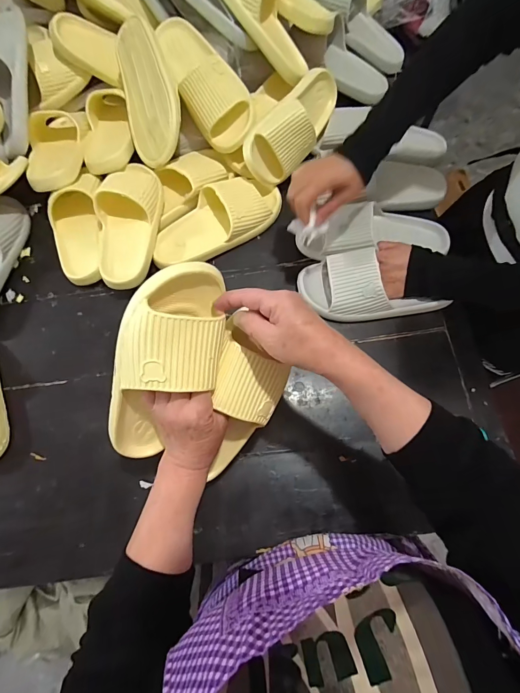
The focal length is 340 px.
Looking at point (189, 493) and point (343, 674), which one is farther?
point (189, 493)

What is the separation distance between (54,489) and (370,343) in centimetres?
52.7

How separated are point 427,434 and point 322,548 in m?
0.22

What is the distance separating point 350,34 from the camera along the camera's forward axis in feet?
2.45

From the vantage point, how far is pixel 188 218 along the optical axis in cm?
61.4

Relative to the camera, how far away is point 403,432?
12.13 inches

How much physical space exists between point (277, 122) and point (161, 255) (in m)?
0.30

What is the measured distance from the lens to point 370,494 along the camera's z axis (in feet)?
1.69

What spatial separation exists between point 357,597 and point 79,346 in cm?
51.0

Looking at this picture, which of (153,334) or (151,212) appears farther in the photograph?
(151,212)

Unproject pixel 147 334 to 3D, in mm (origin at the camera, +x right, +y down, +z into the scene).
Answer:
(-103, -11, 313)

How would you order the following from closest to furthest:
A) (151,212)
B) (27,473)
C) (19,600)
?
(27,473)
(151,212)
(19,600)

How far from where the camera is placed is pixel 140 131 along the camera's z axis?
614 mm

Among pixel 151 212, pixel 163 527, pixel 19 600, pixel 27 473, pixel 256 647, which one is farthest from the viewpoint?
pixel 19 600

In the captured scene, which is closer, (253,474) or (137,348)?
(137,348)

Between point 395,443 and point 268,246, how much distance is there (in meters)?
0.43

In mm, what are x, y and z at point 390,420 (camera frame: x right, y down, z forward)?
(119, 67, 309)

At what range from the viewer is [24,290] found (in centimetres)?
59.5

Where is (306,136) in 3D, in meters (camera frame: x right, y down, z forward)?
(0.080, -0.361, 0.584)

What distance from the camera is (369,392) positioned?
30.6 cm

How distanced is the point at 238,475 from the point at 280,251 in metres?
0.39

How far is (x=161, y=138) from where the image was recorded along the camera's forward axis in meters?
0.59

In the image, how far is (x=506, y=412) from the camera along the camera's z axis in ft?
3.25
